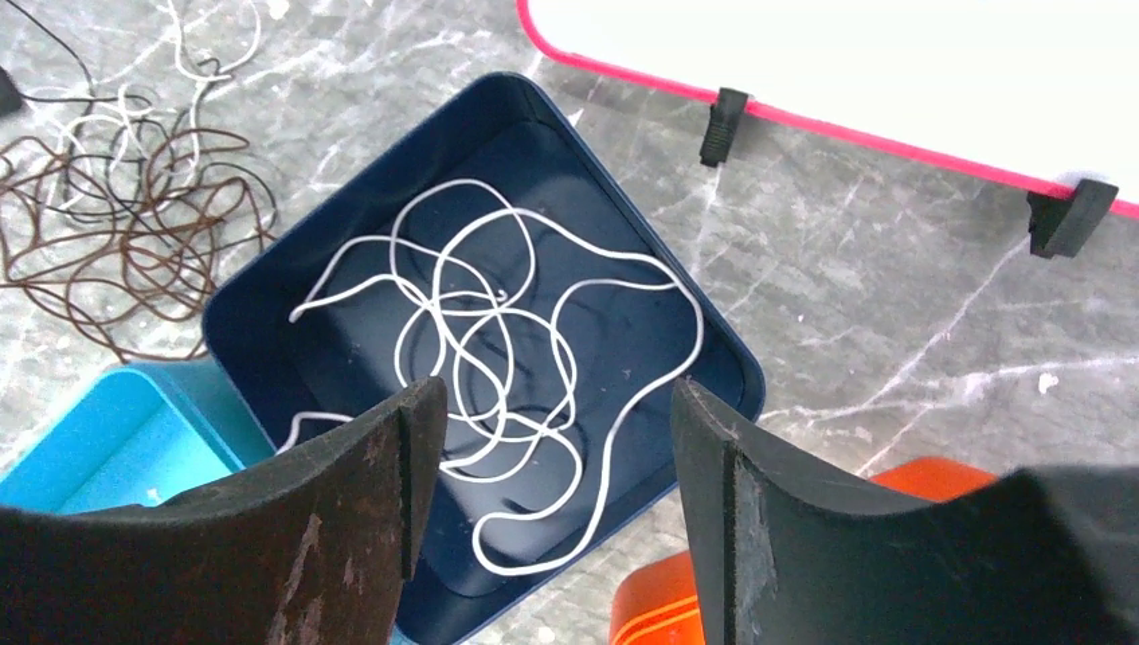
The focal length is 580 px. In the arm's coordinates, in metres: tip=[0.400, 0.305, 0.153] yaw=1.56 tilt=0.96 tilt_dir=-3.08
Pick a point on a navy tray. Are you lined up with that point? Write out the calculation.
Navy tray: pixel (496, 137)
Spot straight below the gripper: (598, 382)
Offset right in the picture ≈ -0.051 m
Offset up in the picture ≈ 0.124 m
Picture right, in the arm's axes = (cos(yaw), sin(yaw)) = (cos(1.56), sin(1.56)) = (0.011, 1.000)
Picture up, in the arm's axes = (-sin(yaw), cos(yaw)) = (-1.000, 0.011)
Move = offset right * picture right + offset up * picture up = -0.051 * (0.011, 1.000) + 0.124 * (-1.000, 0.011) = (-0.125, -0.050) m
Target = tip + move = (0.400, 0.305) + (-0.125, -0.050) = (0.275, 0.255) m
Length of the move = sqrt((-0.125)^2 + (-0.050)^2) = 0.135 m
Lined up (within 0.02 m)? 0.135 >= 0.02, so no
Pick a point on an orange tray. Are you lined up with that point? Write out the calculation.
Orange tray: pixel (654, 604)
Spot straight below the gripper: (598, 382)
Offset right in the picture ≈ 0.026 m
Offset up in the picture ≈ -0.090 m
Picture right, in the arm's axes = (cos(yaw), sin(yaw)) = (cos(1.56), sin(1.56)) = (0.011, 1.000)
Picture up, in the arm's axes = (-sin(yaw), cos(yaw)) = (-1.000, 0.011)
Move = offset right * picture right + offset up * picture up = 0.026 * (0.011, 1.000) + (-0.090) * (-1.000, 0.011) = (0.090, 0.025) m
Target = tip + move = (0.400, 0.305) + (0.090, 0.025) = (0.490, 0.330) m
Length of the move = sqrt(0.090^2 + 0.025^2) = 0.093 m
Lined up (within 0.02 m)? 0.093 >= 0.02, so no
